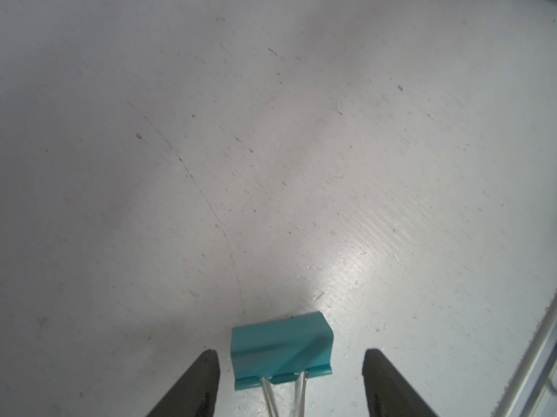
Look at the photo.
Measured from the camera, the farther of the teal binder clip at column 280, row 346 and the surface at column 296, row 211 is the surface at column 296, row 211.
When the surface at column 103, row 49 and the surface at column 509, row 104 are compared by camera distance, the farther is the surface at column 509, row 104.
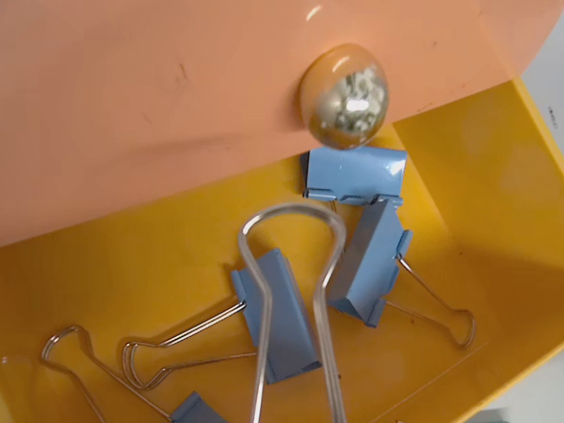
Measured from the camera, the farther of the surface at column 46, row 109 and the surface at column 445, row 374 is the surface at column 445, row 374.
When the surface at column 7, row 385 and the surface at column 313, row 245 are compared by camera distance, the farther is the surface at column 313, row 245.
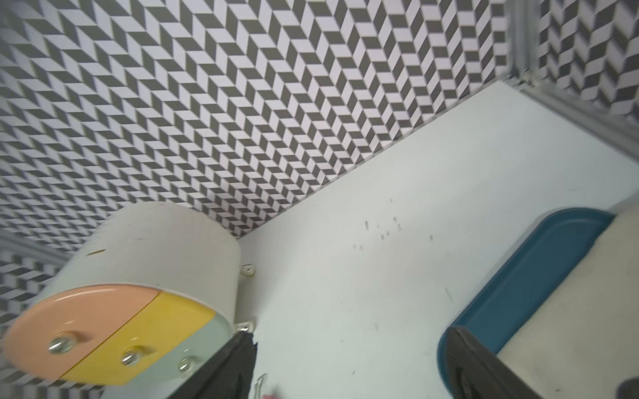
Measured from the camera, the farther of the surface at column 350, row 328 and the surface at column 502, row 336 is the surface at column 350, row 328.
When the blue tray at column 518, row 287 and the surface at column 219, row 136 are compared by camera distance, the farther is the surface at column 219, row 136.
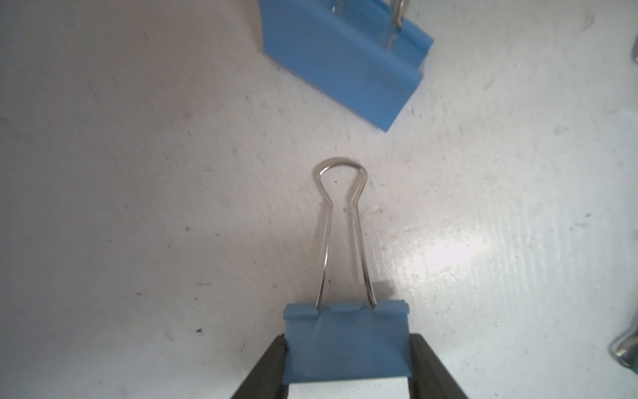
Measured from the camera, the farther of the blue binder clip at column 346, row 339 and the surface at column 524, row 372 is the surface at column 524, row 372.
